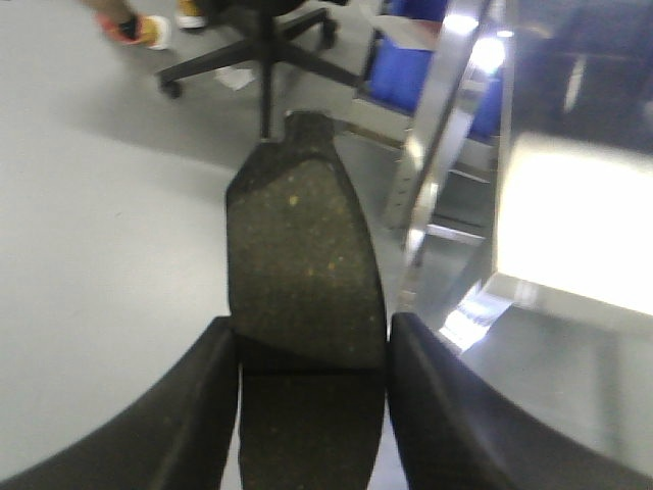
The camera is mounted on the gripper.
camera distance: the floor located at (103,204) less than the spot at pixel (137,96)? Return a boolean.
true
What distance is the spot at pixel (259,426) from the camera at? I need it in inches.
about 5 in
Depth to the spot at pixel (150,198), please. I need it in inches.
about 53 in
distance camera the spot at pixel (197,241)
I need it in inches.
about 50 in
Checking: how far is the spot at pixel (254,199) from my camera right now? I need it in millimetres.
about 104 mm
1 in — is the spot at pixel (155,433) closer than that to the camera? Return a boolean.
false
